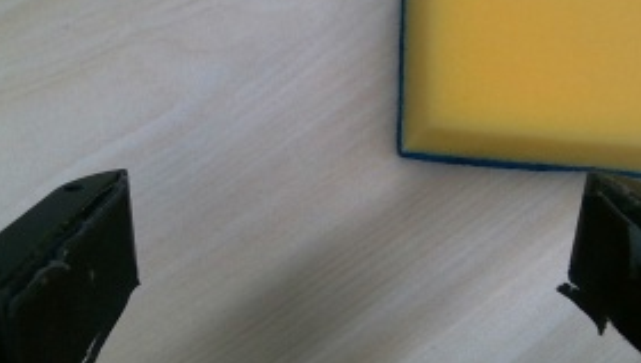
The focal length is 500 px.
1. From the camera's point of view, is the sponge seen at [591, 46] more than 0.3 meters away?
no
2. How far is pixel [336, 199] from me, looking through this camera?
0.159 meters
3. What's the depth to pixel [265, 261]?
0.153 meters
4. If I'm looking through this camera, how far away is pixel [286, 167]?
0.160 meters
5. From pixel [516, 28], how far is pixel [167, 21]?
0.112 meters
6. camera to pixel [167, 21] distance pls
0.167 meters
7. Depth-wise, pixel [532, 176] or pixel [516, 28]: which comes first?
pixel [516, 28]
8. Find the depth of pixel [400, 28].
0.173 meters
